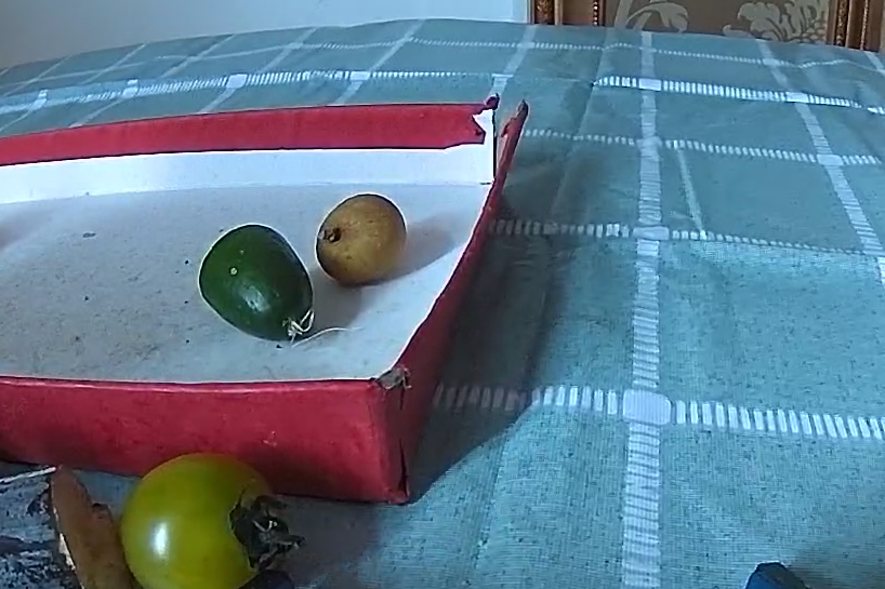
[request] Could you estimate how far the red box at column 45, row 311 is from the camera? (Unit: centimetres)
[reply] 26 cm
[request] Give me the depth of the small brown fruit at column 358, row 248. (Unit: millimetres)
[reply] 253 mm
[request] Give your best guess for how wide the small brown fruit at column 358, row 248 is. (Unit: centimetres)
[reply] 3 cm
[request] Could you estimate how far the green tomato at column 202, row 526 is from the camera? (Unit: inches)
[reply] 6 in
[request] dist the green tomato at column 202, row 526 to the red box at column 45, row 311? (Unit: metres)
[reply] 0.17 m
